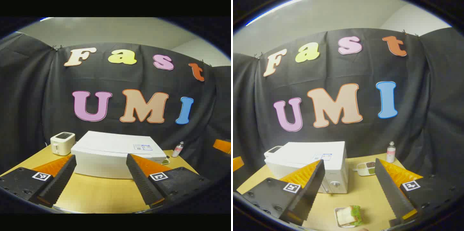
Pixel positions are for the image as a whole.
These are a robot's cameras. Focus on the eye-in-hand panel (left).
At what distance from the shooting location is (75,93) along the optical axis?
73.9 cm

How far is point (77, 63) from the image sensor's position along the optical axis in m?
0.710

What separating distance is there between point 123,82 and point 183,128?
24.71 inches

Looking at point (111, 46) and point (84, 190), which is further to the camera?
point (111, 46)

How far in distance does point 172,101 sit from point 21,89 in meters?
1.124

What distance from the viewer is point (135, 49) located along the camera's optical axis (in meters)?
0.687

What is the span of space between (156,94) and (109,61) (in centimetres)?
45.7

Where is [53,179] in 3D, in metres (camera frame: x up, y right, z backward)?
(-0.067, -0.053, -0.062)

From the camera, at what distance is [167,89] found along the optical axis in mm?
702

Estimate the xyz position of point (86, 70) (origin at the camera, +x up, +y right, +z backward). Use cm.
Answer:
(40.4, -21.5, -71.6)

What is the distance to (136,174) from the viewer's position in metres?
0.098

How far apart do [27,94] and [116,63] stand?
73.5 cm

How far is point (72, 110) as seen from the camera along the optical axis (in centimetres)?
75.8

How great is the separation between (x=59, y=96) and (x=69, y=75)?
225 mm

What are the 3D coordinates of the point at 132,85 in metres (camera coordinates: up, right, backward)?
(0.243, 0.127, -0.713)

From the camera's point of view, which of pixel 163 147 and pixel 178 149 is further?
pixel 163 147

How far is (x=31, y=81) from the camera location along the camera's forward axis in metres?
0.557

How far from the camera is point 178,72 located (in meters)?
0.653

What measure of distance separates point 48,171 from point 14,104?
2.319 ft

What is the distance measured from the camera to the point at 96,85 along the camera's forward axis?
0.720 metres

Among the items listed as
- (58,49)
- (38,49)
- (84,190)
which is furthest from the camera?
(58,49)

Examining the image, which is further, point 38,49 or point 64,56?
point 64,56

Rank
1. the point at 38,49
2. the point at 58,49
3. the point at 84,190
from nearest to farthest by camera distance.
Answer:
the point at 84,190, the point at 38,49, the point at 58,49
